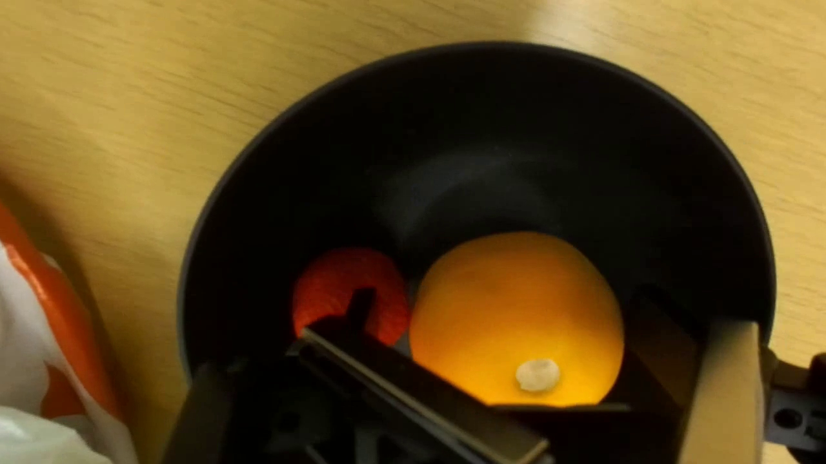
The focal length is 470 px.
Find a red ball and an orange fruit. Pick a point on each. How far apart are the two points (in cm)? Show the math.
Red ball: at (348, 269), depth: about 16.1 cm
Orange fruit: at (517, 308), depth: about 14.0 cm
Gap across the image: about 5.4 cm
Depth gap = 16.1 - 14.0 = 2.1 cm
Straight-line distance = sqrt(gap across the image^2 + depth gap^2) = sqrt(5.4^2 + 2.1^2) = 5.8 cm
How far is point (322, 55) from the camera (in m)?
0.168
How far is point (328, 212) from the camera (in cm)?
17.3
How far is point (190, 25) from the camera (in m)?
0.164
